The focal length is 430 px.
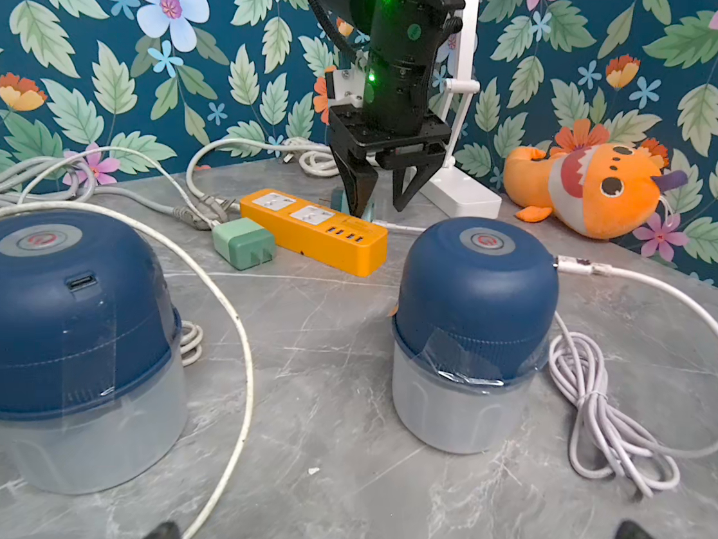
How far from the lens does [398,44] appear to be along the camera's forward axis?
1.118ft

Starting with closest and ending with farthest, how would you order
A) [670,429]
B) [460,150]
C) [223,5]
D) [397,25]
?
1. [670,429]
2. [397,25]
3. [223,5]
4. [460,150]

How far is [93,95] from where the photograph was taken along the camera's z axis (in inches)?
21.58

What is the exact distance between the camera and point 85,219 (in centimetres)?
22.3

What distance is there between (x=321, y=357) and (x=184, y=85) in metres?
0.44

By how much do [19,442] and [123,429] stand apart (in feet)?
0.13

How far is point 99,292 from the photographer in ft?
0.63

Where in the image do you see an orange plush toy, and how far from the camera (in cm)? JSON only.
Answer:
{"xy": [589, 187], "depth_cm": 48.3}

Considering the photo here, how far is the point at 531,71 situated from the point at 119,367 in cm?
62.0

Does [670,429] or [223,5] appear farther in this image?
[223,5]

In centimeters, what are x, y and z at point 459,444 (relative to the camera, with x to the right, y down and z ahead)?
(5.9, 9.5, 24.0)

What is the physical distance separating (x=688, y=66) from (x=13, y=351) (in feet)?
2.09

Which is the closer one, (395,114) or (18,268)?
(18,268)

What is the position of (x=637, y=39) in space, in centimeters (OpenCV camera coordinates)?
(33.6, -25.7, 50.1)

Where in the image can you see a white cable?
[691, 302]

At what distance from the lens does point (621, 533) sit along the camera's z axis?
8.2cm

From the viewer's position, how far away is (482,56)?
66.3cm

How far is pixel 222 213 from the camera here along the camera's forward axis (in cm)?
48.9

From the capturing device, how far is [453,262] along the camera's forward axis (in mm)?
209
